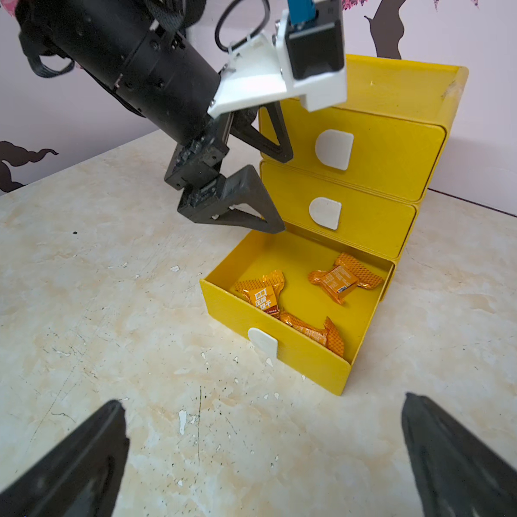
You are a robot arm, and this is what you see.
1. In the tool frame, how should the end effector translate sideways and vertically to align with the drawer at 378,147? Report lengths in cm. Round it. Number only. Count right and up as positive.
10, 4
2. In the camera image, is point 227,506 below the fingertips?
yes
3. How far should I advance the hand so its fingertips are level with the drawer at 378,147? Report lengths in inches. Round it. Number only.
9
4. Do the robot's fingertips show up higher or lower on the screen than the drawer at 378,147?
lower
